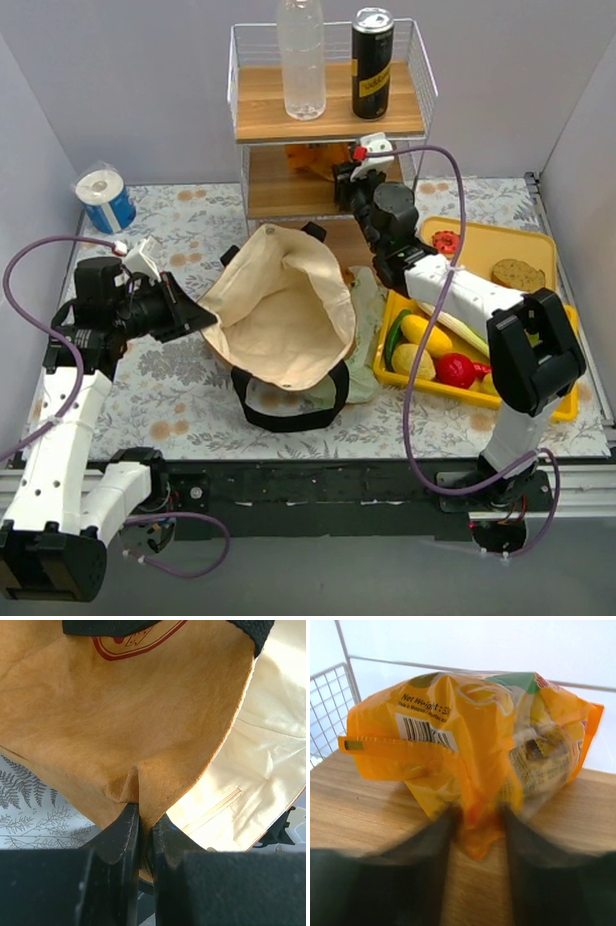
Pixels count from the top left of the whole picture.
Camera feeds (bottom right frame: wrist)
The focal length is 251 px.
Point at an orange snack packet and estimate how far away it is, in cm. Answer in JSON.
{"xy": [467, 741], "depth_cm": 12.1}
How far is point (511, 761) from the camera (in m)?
0.132
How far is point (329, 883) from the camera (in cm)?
3.1
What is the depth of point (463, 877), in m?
0.154
